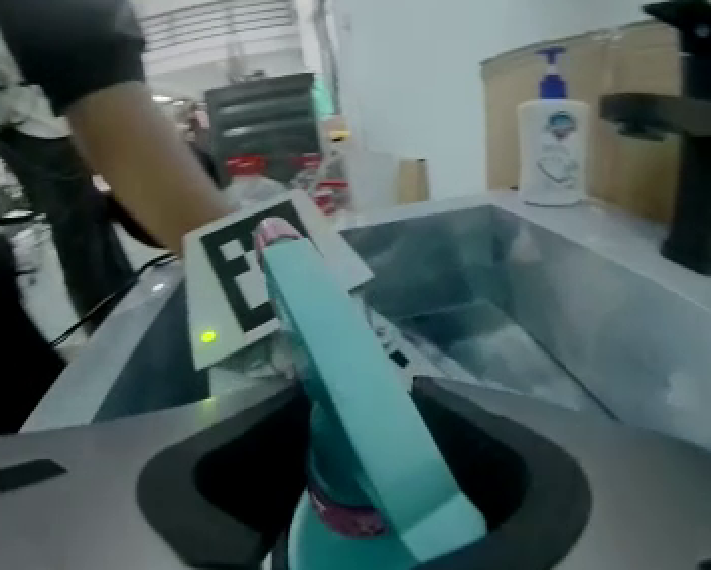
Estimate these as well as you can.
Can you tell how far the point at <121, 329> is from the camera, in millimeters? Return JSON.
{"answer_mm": 202}

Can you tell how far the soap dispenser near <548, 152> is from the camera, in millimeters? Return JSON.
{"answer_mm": 265}

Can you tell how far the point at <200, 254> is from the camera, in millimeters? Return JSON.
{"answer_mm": 148}

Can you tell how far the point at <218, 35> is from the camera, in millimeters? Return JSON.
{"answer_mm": 3866}

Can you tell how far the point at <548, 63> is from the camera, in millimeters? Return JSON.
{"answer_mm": 229}

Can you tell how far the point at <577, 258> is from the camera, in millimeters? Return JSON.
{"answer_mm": 221}

